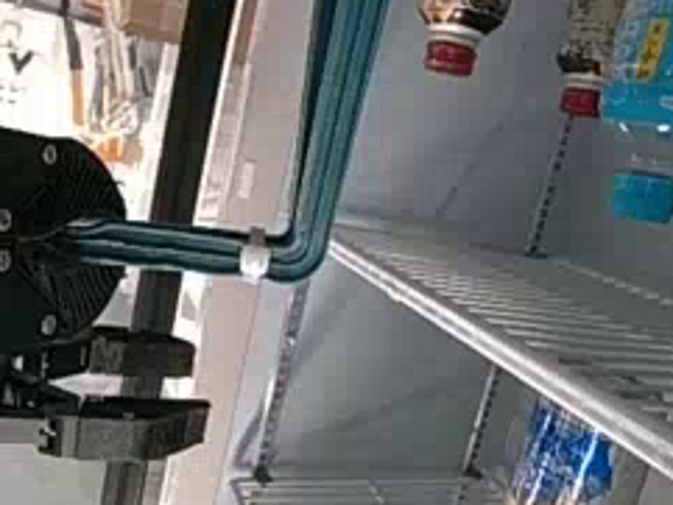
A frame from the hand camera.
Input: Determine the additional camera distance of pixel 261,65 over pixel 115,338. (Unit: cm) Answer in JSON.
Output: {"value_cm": 19.8}
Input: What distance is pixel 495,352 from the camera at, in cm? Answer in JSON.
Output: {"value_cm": 28.4}
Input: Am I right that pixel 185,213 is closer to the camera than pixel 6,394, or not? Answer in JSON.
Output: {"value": false}
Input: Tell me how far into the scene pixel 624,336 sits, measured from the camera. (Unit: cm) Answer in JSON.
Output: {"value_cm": 37.2}
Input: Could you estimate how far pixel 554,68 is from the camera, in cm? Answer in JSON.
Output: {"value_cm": 67.3}
